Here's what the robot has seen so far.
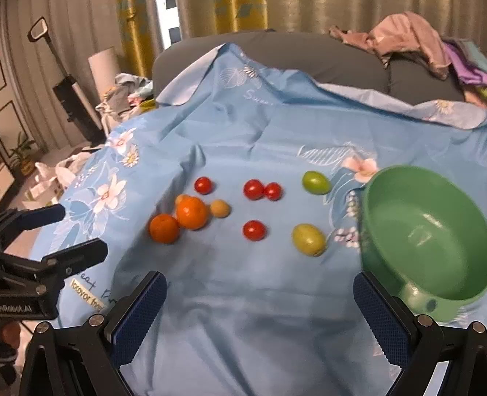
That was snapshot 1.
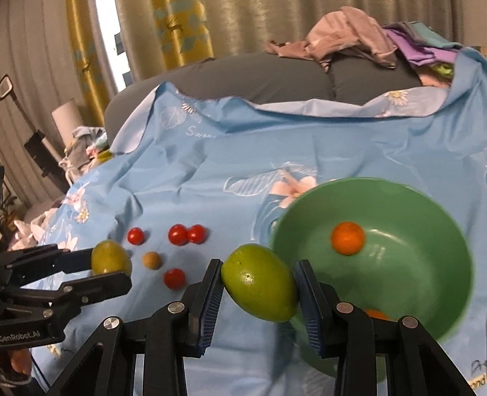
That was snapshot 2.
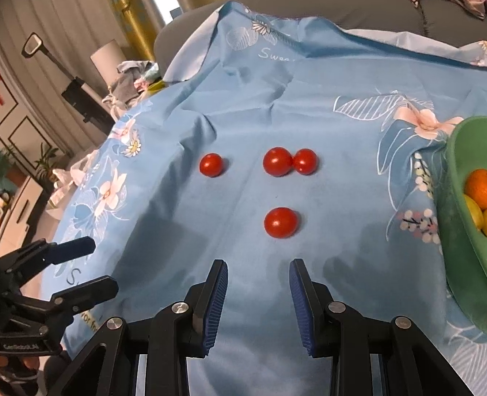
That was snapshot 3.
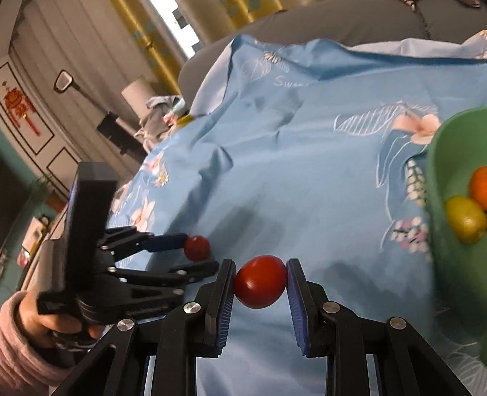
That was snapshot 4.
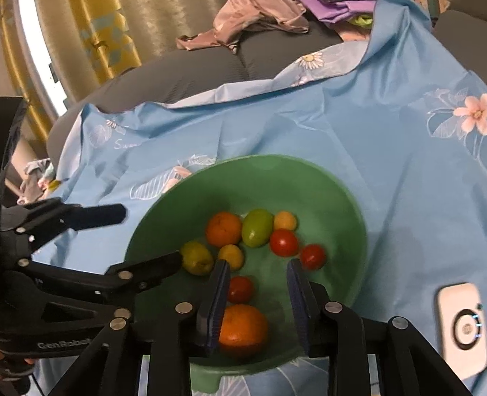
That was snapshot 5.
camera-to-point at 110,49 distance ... 29 inches
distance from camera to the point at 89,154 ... 21 inches
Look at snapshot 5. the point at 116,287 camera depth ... 4 inches
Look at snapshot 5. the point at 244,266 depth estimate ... 9 inches
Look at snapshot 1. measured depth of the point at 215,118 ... 21 inches
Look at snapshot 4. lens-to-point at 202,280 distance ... 9 inches
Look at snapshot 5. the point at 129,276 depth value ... 4 inches
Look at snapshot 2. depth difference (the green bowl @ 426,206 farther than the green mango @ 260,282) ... 4 inches
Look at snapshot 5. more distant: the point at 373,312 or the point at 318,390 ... the point at 373,312
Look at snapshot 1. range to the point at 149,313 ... 3 inches
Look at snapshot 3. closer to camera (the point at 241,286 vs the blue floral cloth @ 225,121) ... the point at 241,286
